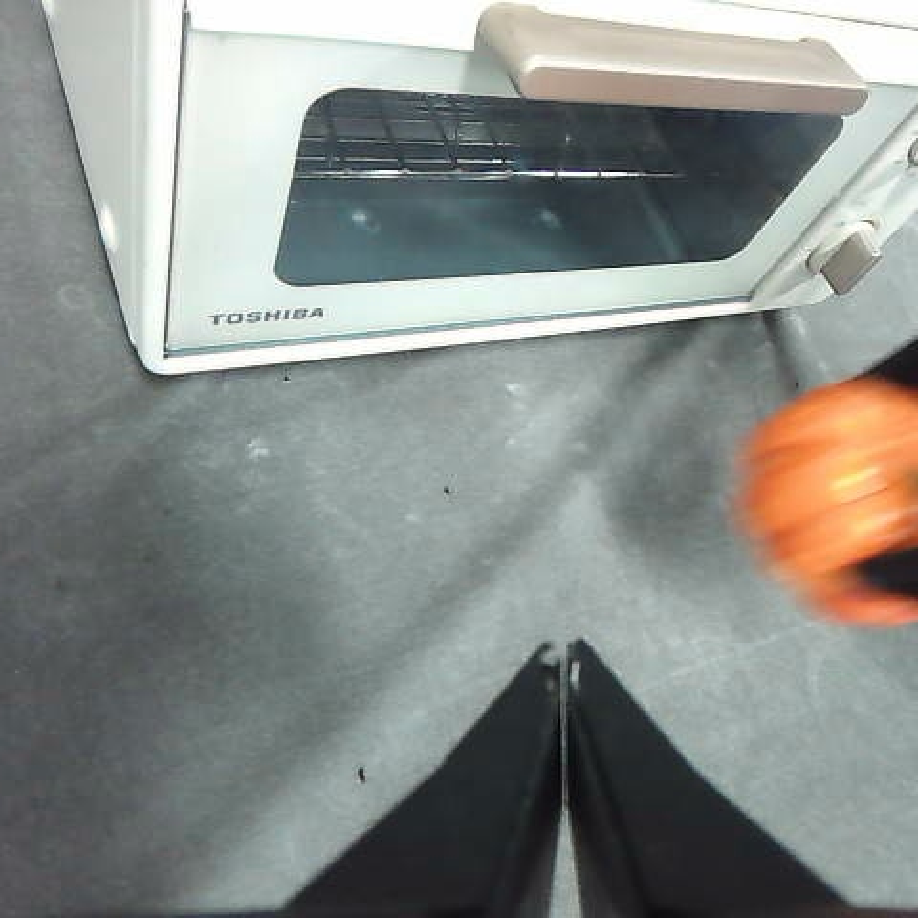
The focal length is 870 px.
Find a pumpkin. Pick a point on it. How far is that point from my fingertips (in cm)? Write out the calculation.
Where the fingertips would meet: pixel (572, 668), depth ≈ 12.3 cm
Pumpkin: pixel (838, 492), depth ≈ 27.5 cm
Forward = object depth − fingertip depth = 27.5 − 12.3 = 15.2 cm
Right of the fingertips ≈ 8.5 cm
Down from the fingertips ≈ -1.9 cm
Straight-line distance = √(forward² + right² + down²) = √(15.2² + 8.5² + (-1.9)²) = 17.5 cm
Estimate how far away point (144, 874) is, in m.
0.27
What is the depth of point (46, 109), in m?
0.39
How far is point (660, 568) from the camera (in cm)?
40.2
